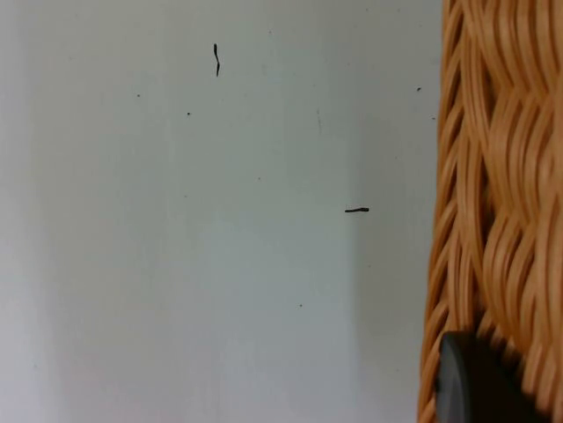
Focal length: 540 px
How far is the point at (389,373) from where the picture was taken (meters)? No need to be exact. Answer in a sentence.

The range from the camera to the point at (389,373) is 0.30 m.

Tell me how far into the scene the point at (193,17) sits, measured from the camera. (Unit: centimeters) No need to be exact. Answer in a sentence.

From the viewpoint of this photo, the point at (193,17) is 23 cm away.

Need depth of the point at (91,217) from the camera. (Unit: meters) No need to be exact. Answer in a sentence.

The camera is separated from the point at (91,217) by 0.22 m.

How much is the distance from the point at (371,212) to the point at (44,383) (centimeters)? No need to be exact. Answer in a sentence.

From the point at (371,212) to the point at (44,383) it is 17 cm.

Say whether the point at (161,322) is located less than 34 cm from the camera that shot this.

Yes.

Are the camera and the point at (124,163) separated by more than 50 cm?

No.

